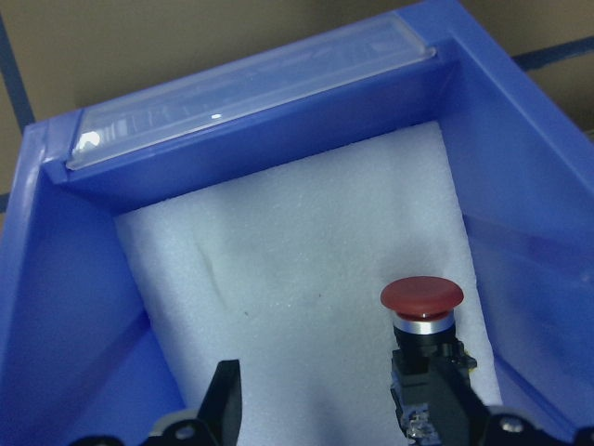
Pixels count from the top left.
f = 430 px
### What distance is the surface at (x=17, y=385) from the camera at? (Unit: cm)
13.6 centimeters

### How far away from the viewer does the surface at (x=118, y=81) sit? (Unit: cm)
24.0 centimeters

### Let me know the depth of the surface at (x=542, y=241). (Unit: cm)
15.7 centimeters

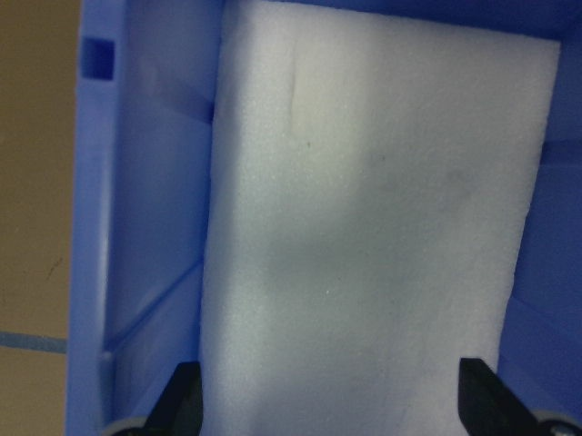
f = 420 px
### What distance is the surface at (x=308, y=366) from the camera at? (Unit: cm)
23.5 centimeters

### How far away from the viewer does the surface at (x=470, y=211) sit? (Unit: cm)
22.8 centimeters

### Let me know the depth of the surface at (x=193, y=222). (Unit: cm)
20.4 centimeters

